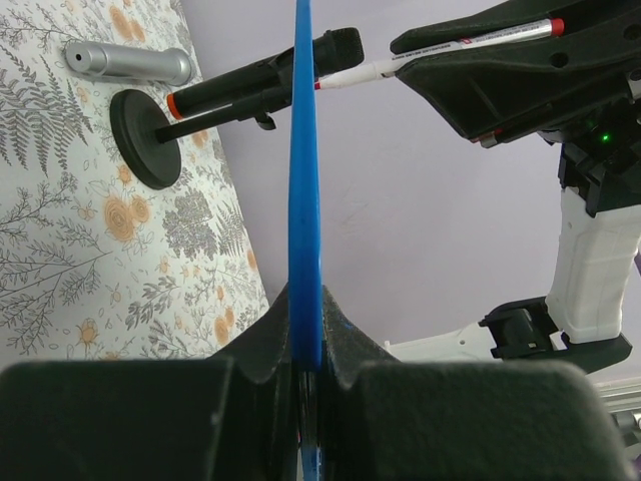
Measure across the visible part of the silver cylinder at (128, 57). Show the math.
Real size ≈ 3.2 cm
Endpoints: (127, 77), (129, 47)
Apparent size = sqrt((129 - 127)^2 + (77 - 47)^2) = 30 px
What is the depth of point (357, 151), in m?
0.75
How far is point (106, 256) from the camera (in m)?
0.35
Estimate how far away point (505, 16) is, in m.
0.20
